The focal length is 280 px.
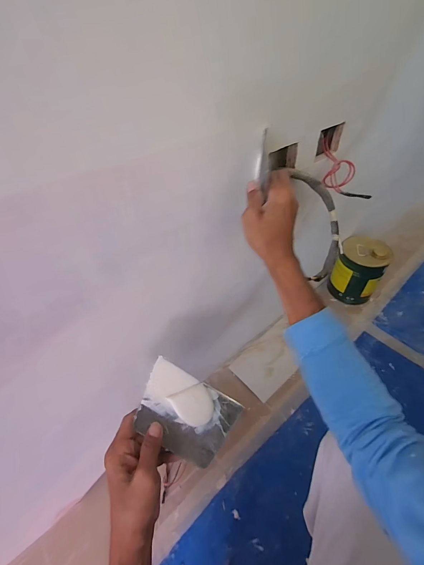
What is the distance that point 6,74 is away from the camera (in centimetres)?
32.5

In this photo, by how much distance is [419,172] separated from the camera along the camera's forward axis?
142.0 centimetres

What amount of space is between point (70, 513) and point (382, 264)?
114.2cm

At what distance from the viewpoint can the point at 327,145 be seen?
55.4cm

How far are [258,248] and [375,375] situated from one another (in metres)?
0.216

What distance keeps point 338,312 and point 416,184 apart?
94.9 centimetres

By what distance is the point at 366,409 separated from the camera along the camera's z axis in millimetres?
326

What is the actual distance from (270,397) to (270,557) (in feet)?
1.127

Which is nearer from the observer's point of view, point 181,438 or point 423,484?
point 423,484

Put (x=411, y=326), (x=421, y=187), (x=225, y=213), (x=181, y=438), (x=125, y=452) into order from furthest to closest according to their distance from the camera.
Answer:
(x=421, y=187)
(x=411, y=326)
(x=225, y=213)
(x=181, y=438)
(x=125, y=452)

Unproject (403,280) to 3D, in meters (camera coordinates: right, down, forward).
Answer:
(0.784, -0.008, 1.138)

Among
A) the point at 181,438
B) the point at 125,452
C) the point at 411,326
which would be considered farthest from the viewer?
the point at 411,326

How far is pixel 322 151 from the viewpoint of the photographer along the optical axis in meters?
0.553

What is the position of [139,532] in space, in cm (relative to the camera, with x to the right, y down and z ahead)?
(-8.0, 27.6, 30.7)

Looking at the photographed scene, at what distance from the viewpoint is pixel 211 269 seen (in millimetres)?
578

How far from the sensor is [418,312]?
1.055 metres

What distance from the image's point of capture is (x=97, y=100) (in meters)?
0.397

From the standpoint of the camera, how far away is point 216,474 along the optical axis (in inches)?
27.78

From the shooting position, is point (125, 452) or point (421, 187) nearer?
point (125, 452)

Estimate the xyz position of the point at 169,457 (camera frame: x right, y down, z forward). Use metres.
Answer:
(-0.059, 0.243, 0.387)

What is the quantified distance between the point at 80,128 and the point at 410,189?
5.348 ft

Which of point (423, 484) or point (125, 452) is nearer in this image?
point (423, 484)

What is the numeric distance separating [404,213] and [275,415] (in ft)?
4.463
